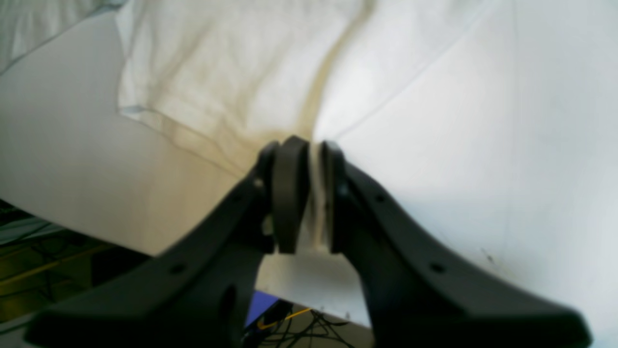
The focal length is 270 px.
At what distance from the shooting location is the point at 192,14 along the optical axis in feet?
0.53

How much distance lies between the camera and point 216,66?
15.1 cm

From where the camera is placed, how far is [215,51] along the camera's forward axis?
15.3 cm

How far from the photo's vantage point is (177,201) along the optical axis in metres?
0.18

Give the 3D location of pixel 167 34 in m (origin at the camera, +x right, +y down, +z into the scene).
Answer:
(-0.091, -0.090, 0.169)

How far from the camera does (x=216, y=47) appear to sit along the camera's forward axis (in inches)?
6.02

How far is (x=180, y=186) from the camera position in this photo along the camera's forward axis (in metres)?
0.18

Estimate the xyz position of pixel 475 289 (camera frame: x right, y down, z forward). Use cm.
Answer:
(3.2, 2.2, 5.1)

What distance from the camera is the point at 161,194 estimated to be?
0.18 m

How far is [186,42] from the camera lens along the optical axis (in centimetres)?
16.4

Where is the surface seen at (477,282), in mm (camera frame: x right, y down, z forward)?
(34, 22, 53)

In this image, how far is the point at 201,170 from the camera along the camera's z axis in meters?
0.17
